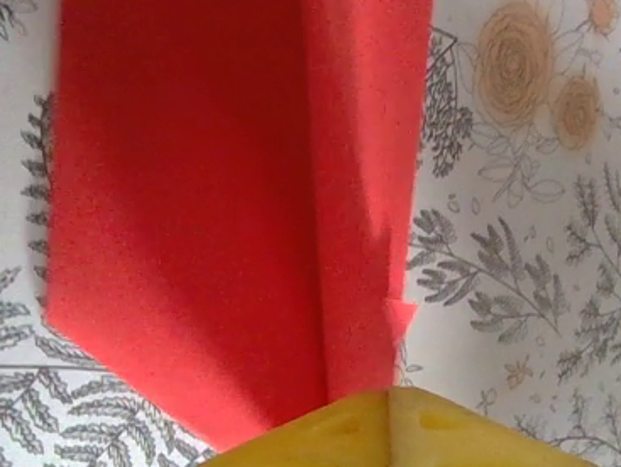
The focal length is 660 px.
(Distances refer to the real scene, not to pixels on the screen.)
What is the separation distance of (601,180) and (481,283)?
0.250ft

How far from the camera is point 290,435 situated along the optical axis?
3.13 inches

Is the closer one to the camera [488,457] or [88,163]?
[488,457]

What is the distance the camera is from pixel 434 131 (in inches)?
7.31

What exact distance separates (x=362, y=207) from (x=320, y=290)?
23 mm

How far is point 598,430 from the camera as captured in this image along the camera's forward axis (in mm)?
286

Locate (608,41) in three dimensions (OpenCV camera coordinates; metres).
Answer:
(0.111, -0.071, 0.230)

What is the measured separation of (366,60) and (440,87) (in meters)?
0.033

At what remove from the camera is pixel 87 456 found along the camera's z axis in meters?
0.145

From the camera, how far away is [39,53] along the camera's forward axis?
12.2 cm

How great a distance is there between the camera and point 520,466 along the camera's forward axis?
2.77 inches

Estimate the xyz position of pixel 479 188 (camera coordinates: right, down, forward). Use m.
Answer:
(0.053, -0.014, 0.203)

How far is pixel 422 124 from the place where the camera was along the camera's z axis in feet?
0.597

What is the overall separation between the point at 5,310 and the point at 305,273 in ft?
0.205

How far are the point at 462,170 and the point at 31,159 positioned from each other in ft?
0.395

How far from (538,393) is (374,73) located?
0.491 ft

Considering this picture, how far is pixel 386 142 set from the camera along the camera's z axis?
17.2 cm

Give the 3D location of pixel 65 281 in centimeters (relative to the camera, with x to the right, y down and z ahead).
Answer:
(-4.7, 0.9, 13.3)

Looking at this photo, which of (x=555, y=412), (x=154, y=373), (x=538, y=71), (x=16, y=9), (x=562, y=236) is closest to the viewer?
(x=16, y=9)

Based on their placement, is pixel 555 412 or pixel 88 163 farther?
pixel 555 412

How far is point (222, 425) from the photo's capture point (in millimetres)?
158

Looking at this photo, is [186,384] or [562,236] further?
[562,236]

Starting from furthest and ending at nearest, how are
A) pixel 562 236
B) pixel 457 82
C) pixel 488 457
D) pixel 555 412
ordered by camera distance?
pixel 555 412, pixel 562 236, pixel 457 82, pixel 488 457
